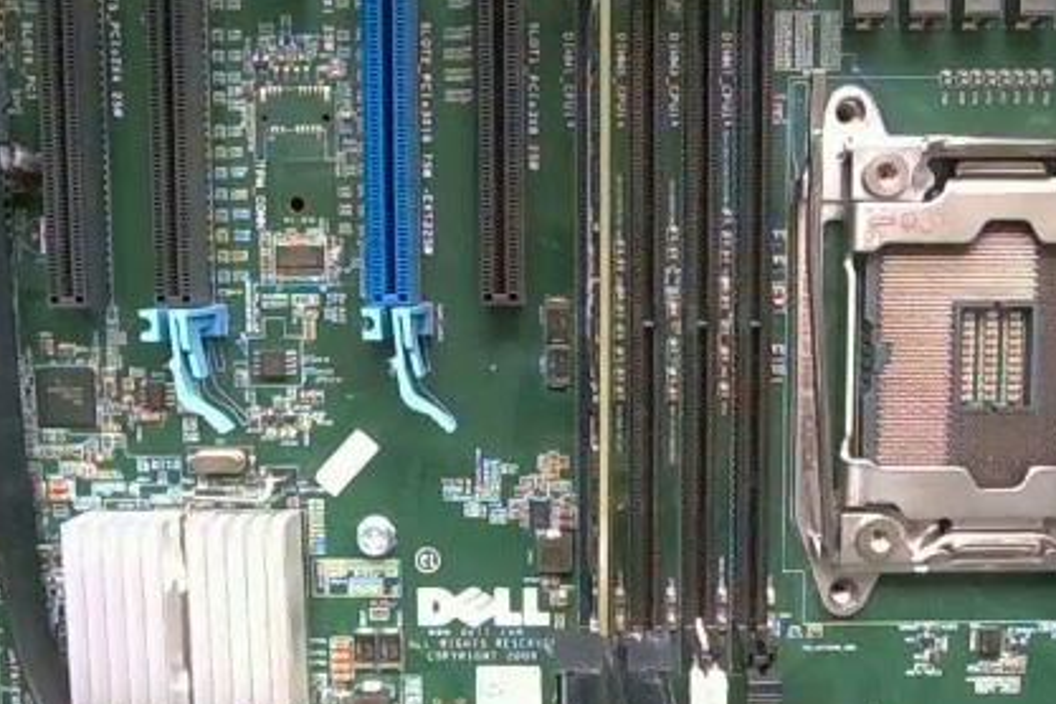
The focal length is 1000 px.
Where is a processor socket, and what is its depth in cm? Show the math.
Pixel: (991, 302)
Edge pixels: (991, 140), (991, 571)
Apparent size = 571 - 140 = 431 px
Real size ≈ 8.3 cm
Depth = focal length × real size / apparent size = 1000 × 8.3 / 431 = 19.3 cm
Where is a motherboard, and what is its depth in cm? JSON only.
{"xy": [578, 158], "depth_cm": 19.3}
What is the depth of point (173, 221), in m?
0.193
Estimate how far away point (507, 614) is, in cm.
20.0
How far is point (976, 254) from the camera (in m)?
0.192
